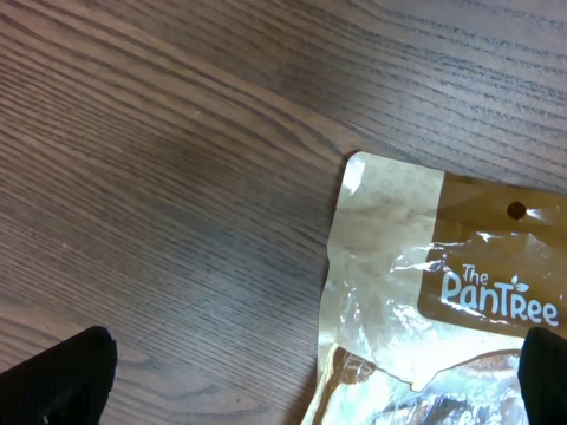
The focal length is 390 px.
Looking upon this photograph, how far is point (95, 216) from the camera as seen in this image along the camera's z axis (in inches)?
8.20

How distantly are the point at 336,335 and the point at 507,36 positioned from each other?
0.545ft

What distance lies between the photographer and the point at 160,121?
0.191 meters

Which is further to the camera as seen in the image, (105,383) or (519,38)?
(519,38)

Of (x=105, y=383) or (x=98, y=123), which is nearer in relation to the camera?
(x=105, y=383)

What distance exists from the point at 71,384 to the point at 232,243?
4.91 inches

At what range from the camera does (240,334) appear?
21.5cm

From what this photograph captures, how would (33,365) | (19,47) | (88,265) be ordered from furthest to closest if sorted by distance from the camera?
(88,265), (19,47), (33,365)

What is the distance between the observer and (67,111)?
0.642ft

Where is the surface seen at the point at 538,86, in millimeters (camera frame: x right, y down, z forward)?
(114, -57, 163)

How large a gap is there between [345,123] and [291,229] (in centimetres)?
5.9

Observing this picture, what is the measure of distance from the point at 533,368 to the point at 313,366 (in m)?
0.145

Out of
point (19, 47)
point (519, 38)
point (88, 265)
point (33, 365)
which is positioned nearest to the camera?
point (33, 365)

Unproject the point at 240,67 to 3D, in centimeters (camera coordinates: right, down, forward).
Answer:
(-2.0, -6.7, 17.9)

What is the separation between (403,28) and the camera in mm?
165

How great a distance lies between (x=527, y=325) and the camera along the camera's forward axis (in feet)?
0.540

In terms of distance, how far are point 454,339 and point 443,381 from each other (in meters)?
0.031

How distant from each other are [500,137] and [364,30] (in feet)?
0.261

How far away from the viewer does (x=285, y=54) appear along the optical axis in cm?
17.5

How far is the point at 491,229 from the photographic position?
0.554 ft

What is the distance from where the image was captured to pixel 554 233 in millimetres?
164

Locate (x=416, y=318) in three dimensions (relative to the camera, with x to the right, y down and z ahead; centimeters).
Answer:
(6.3, 5.0, 17.7)

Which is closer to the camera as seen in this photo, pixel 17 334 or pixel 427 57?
pixel 427 57
